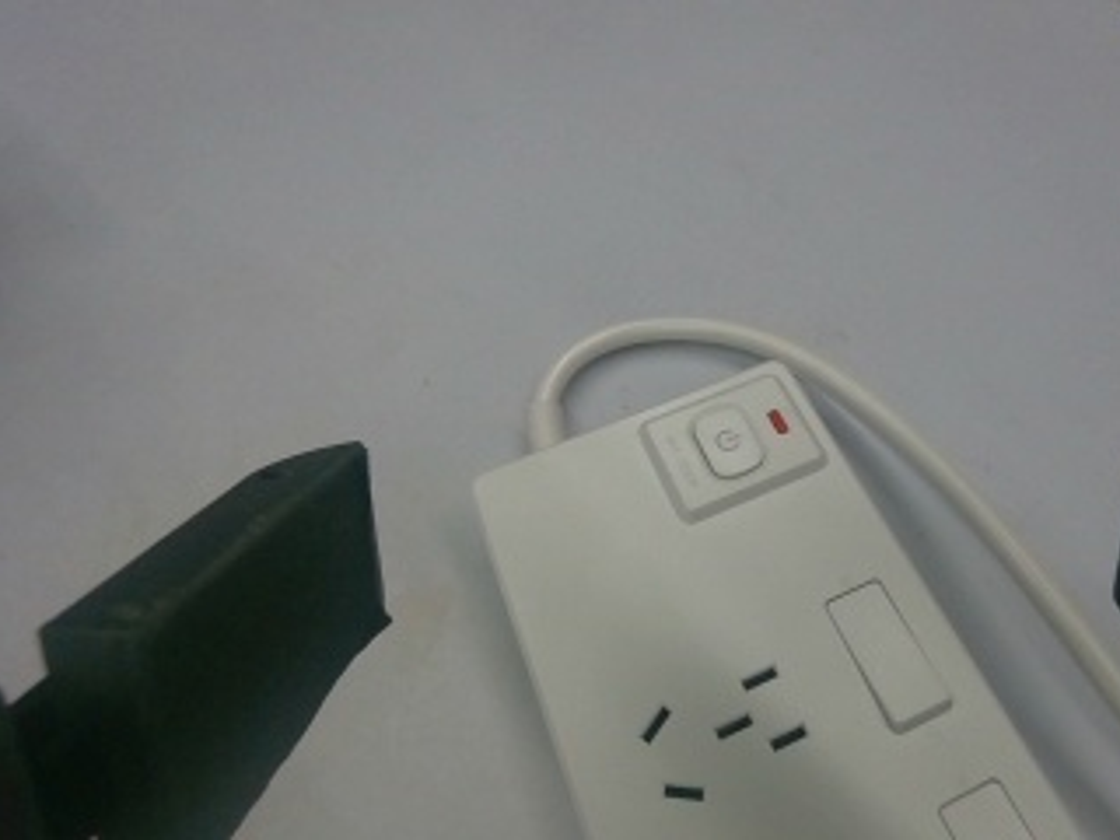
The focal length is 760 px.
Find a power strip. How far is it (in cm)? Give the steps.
Position in the image: (771, 705)
Endpoints: (553, 742), (929, 596)
Span in the image = √((929 - 553)² + (742 - 596)²) = 403 px
True span ≈ 8.4 cm
Depth = focal length · true span / span in the image = 760 · 8.4 / 403 = 15.8 cm
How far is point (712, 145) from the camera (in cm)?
27.5
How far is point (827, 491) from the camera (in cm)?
17.7
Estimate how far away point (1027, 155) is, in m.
0.269
